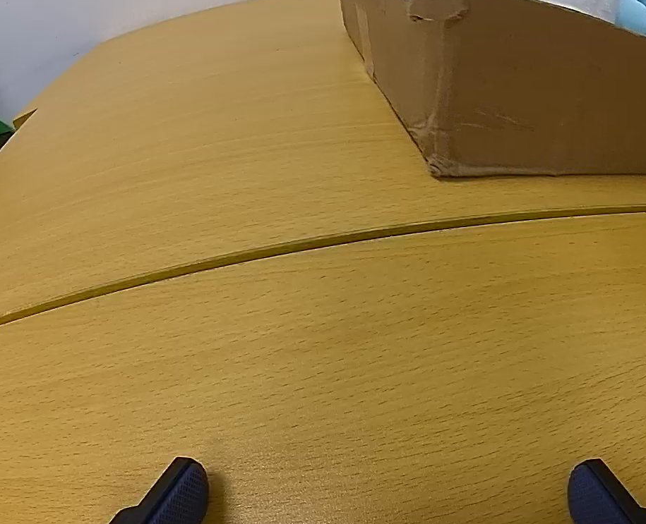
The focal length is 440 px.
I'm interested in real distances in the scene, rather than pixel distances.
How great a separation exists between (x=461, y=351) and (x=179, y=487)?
9.4 centimetres

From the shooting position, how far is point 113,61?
0.523 m

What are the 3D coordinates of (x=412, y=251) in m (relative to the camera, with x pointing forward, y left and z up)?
(0.167, -0.035, 0.004)

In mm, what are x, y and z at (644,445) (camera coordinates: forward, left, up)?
(97, -98, -53)

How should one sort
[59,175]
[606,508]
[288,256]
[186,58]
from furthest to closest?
1. [186,58]
2. [59,175]
3. [288,256]
4. [606,508]

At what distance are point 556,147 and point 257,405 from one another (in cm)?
17.8

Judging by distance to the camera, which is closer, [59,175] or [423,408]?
[423,408]

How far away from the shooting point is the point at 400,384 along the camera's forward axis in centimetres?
12.6

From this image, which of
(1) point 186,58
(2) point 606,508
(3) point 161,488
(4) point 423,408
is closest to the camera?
(2) point 606,508

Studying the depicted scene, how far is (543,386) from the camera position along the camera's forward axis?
0.118 metres

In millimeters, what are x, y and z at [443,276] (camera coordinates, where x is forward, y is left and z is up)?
(156, -44, -5)

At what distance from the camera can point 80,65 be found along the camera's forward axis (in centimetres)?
58.0

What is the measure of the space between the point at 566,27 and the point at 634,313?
120 millimetres

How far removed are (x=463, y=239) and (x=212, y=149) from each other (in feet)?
0.507

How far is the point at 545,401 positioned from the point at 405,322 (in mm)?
53

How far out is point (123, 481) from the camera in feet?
0.370

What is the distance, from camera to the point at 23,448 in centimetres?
12.3

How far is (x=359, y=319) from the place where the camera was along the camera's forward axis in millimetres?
146

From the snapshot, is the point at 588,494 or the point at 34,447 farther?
the point at 34,447

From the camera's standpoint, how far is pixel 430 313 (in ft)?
0.474

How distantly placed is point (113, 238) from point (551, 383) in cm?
19.9

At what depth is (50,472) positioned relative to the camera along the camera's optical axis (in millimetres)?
116

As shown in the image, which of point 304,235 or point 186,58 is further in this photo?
point 186,58
